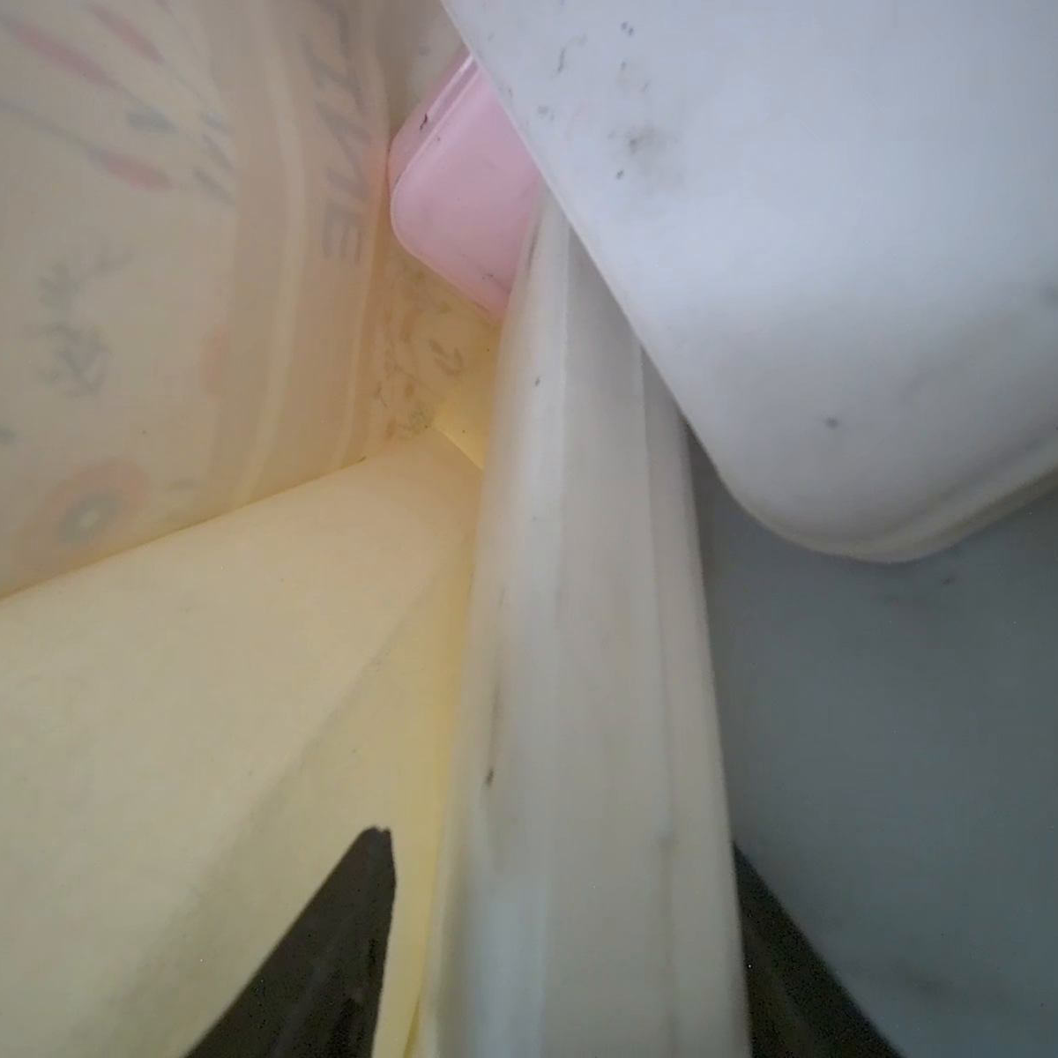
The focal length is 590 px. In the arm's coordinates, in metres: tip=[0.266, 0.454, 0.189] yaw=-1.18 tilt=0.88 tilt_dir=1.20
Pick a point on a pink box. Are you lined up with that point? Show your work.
Pink box: at (458, 210)
Going straight down, the gripper lands at: (544, 860)
Error right in the picture: about -0.051 m
Error up in the picture: about 0.134 m
Picture right, in the arm's axes = (cos(yaw), sin(yaw)) = (cos(-1.18), sin(-1.18)) = (0.381, -0.925)
Picture up, in the arm's axes = (-sin(yaw), cos(yaw)) = (0.925, 0.381)
Move = error right * picture right + error up * picture up = -0.051 * (0.381, -0.925) + 0.134 * (0.925, 0.381) = (0.105, 0.098) m
New position = tip + move = (0.266, 0.454) + (0.105, 0.098) = (0.371, 0.552) m
Distance to move = sqrt(0.105^2 + 0.098^2) = 0.144 m
Lined up (within 0.02 m)? 0.144 >= 0.02, so no
